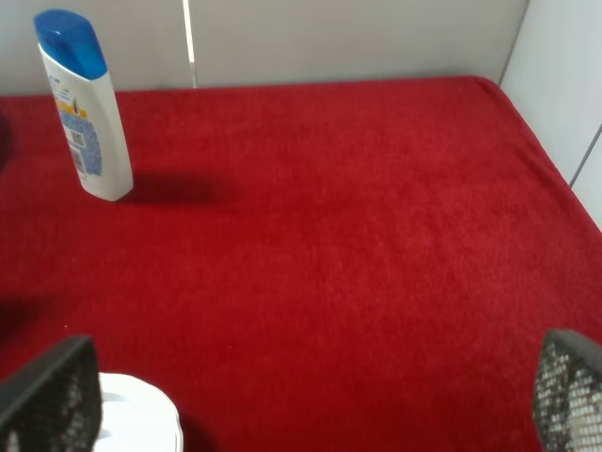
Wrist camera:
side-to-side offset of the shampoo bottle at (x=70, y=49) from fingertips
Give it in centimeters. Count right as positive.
-15.8

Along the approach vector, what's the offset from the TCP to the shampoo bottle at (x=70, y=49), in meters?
0.335

